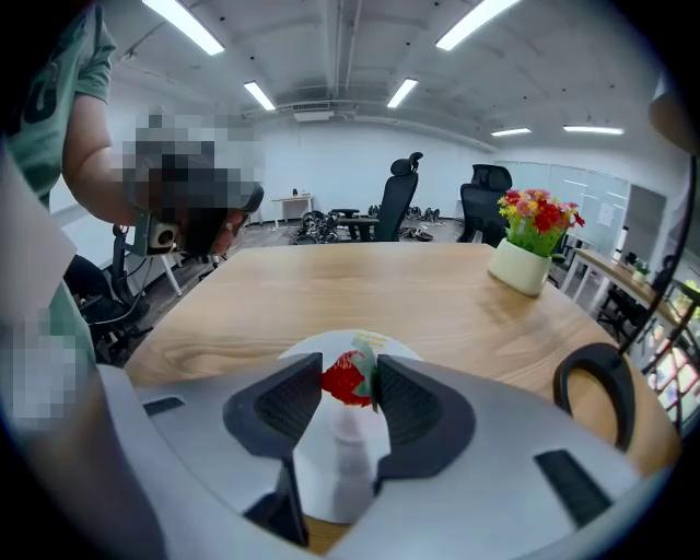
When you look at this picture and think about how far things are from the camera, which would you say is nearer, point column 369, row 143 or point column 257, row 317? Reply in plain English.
Looking at point column 369, row 143 and point column 257, row 317, the camera sits closer to point column 257, row 317.
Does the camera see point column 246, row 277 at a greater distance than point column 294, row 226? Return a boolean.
False
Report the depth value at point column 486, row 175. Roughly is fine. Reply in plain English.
The range from the camera to point column 486, row 175 is 0.9 m.
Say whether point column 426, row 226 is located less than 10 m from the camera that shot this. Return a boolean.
True
